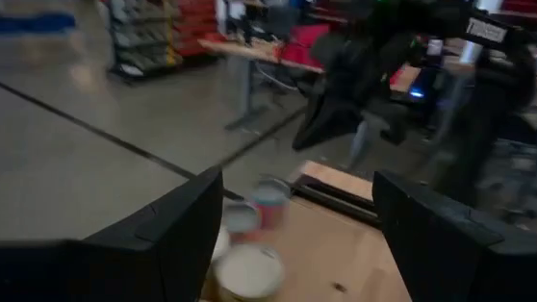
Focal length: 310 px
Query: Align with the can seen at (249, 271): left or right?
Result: For the can seen at (249, 271), it's left.
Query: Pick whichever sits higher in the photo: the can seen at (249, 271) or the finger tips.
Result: In the photo, the finger tips appear higher than the can seen at (249, 271).
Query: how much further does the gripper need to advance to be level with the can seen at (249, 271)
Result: The can seen at (249, 271): 15.4 centimetres.
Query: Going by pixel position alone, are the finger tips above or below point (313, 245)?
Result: In the camera image, the finger tips are above point (313, 245).
